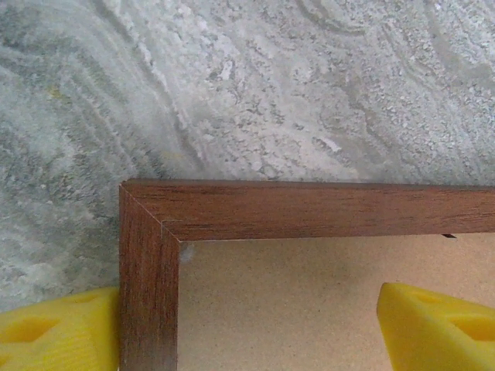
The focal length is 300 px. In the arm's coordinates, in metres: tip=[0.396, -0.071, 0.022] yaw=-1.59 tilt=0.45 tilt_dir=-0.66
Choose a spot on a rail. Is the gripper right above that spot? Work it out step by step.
Rail: pixel (309, 211)
Going straight down, the gripper lands at: (252, 294)
Offset right in the picture ≈ 0.012 m
Offset up in the picture ≈ 0.028 m
Picture right, in the arm's axes = (cos(yaw), sin(yaw)) = (cos(-1.59), sin(-1.59)) = (-0.019, -1.000)
Picture up, in the arm's axes = (-sin(yaw), cos(yaw)) = (1.000, -0.019)
Move = offset right × picture right + offset up × picture up = 0.012 × (-0.019, -1.000) + 0.028 × (1.000, -0.019) = (0.028, -0.013) m
New position = tip + move = (0.396, -0.071) + (0.028, -0.013) = (0.424, -0.084) m
Length of the move = √(0.028² + (-0.013)²) = 0.031 m
Lined up (within 0.02 m)? 0.031 ≥ 0.02, so no
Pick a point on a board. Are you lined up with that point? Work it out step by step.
Board: pixel (294, 302)
Going straight down, the gripper lands at: (252, 294)
Offset right in the picture ≈ 0.014 m
Offset up in the picture ≈ -0.005 m
Picture right, in the arm's axes = (cos(yaw), sin(yaw)) = (cos(-1.59), sin(-1.59)) = (-0.019, -1.000)
Picture up, in the arm's axes = (-sin(yaw), cos(yaw)) = (1.000, -0.019)
Move = offset right × picture right + offset up × picture up = 0.014 × (-0.019, -1.000) + (-0.005) × (1.000, -0.019) = (-0.005, -0.014) m
New position = tip + move = (0.396, -0.071) + (-0.005, -0.014) = (0.391, -0.085) m
Length of the move = √((-0.005)² + (-0.014)²) = 0.015 m
Lined up (within 0.02 m)? 0.015 < 0.02, so yes
